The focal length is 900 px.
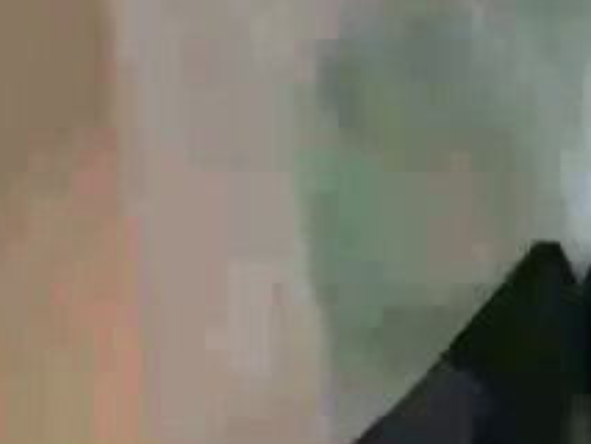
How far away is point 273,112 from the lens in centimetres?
19.1

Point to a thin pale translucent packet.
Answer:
(434, 115)

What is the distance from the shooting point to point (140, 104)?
19.8cm

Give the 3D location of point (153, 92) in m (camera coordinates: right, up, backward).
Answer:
(-0.028, 0.027, -0.197)

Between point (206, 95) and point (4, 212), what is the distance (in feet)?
0.163

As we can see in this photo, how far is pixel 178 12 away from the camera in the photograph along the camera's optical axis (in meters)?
0.190

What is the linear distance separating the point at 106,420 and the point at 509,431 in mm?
179

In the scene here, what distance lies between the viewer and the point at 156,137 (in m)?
0.200

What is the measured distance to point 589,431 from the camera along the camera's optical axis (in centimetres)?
9.3

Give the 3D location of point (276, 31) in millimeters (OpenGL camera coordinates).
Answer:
(-3, 39, -187)

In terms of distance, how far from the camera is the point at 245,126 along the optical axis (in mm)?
193

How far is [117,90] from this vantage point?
19.8 cm

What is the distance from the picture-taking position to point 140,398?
8.90 inches
